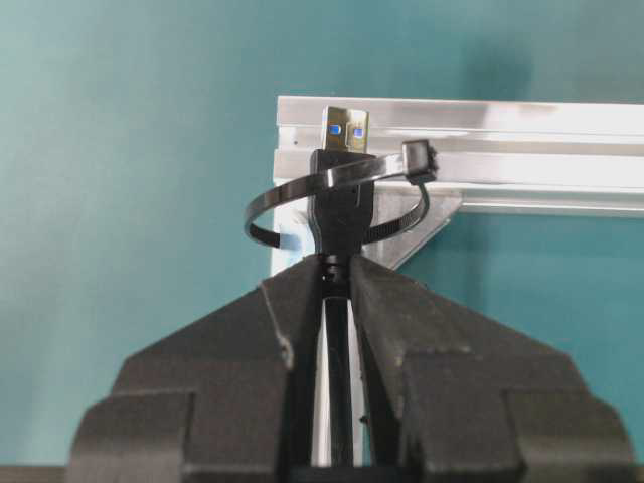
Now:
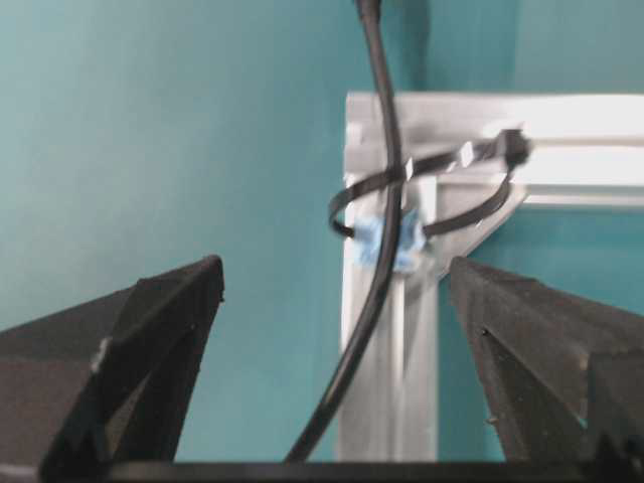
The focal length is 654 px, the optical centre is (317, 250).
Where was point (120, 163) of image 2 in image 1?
[51, 163]
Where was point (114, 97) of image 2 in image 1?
[46, 94]
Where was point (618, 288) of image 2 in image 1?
[559, 295]
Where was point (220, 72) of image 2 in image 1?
[157, 69]
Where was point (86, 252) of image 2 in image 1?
[15, 255]
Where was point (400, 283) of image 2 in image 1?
hidden
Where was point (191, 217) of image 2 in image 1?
[124, 220]
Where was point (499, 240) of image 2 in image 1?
[439, 245]
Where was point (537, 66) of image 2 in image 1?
[483, 65]
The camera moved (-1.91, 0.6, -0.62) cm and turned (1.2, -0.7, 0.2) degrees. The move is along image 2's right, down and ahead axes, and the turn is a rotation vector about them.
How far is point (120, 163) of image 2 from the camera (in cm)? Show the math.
Same point in image 1: (51, 163)
Lens distortion: small
With the camera's turn undone = (51, 163) rotated by (-1.2, 0.7, -0.2) degrees = (61, 178)
Parallax in x = 61 - 120 = -59 px
Pixels from centre = 61 - 317 = -256 px
Depth = (focal length * move right - pixels from centre * move ahead) / parallax = (654 * (-1.91) - (-256) * (-0.62)) / (-59) = (-1249.14 - 158.72) / (-59) = -1407.86 / (-59) = 23.9 cm
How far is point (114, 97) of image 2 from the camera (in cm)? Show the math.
Same point in image 1: (46, 94)
Lens distortion: small
With the camera's turn undone = (46, 94) rotated by (-1.2, 0.7, -0.2) degrees = (56, 110)
Parallax in x = 56 - 114 = -58 px
Pixels from centre = 56 - 317 = -261 px
Depth = (focal length * move right - pixels from centre * move ahead) / parallax = (654 * (-1.91) - (-261) * (-0.62)) / (-58) = (-1249.14 - 161.82) / (-58) = -1410.96 / (-58) = 24.3 cm
